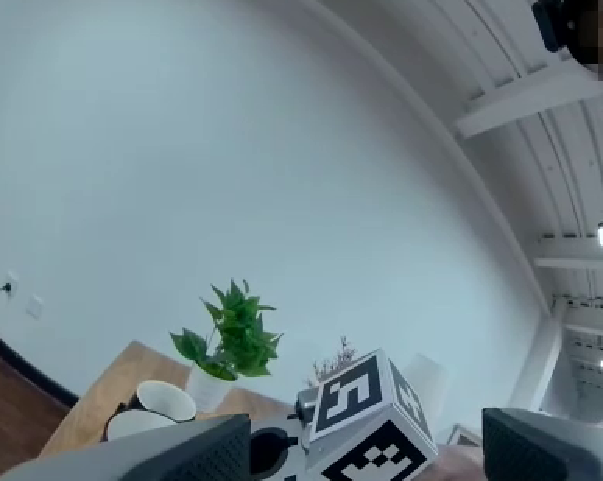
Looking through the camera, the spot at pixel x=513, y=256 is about 164 centimetres away.
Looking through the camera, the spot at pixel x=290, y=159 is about 124 centimetres away.
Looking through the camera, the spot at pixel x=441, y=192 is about 147 centimetres away.
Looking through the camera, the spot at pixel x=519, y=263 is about 165 centimetres away.
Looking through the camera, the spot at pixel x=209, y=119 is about 117 centimetres away.
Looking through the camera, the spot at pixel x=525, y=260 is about 157 centimetres away.
